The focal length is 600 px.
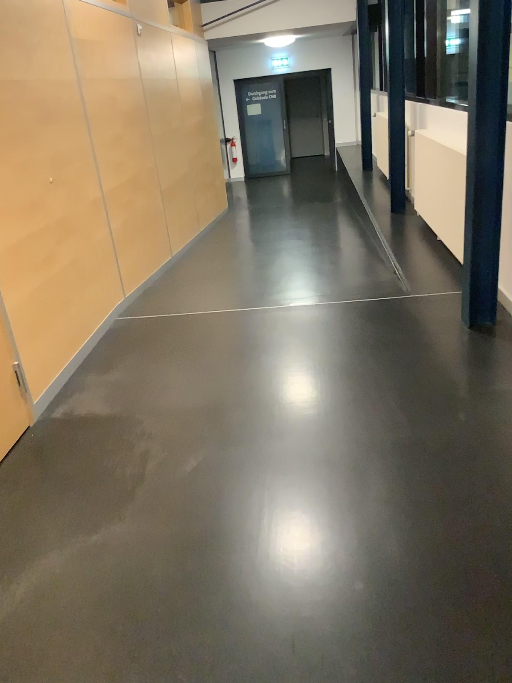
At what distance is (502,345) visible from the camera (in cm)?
312

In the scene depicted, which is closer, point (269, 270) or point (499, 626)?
point (499, 626)

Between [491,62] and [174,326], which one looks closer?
[491,62]

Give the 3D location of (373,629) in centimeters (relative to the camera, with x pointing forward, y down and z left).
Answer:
(164, 78, -32)

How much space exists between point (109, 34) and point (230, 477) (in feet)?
12.3

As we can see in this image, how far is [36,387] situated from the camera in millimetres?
2981

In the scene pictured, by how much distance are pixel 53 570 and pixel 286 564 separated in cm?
77

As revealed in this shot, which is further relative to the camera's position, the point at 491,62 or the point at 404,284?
the point at 404,284

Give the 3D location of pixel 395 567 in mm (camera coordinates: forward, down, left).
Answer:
(1832, 688, -426)

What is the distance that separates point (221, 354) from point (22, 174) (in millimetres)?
1400

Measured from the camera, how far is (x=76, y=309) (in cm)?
352

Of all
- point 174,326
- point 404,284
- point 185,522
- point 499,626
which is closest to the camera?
point 499,626

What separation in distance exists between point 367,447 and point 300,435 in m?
0.30

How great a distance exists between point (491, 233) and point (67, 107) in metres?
2.58

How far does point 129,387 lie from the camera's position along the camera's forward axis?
10.4ft

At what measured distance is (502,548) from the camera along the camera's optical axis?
73.0 inches

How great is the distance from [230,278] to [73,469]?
8.48ft

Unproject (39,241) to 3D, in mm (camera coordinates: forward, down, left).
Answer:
(3080, -514, 1118)

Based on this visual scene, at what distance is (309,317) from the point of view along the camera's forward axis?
3800mm

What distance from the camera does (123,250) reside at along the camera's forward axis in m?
4.44

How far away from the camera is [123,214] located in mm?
4511

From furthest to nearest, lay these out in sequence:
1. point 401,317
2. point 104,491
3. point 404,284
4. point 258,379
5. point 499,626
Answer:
point 404,284, point 401,317, point 258,379, point 104,491, point 499,626

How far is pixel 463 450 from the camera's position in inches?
92.2
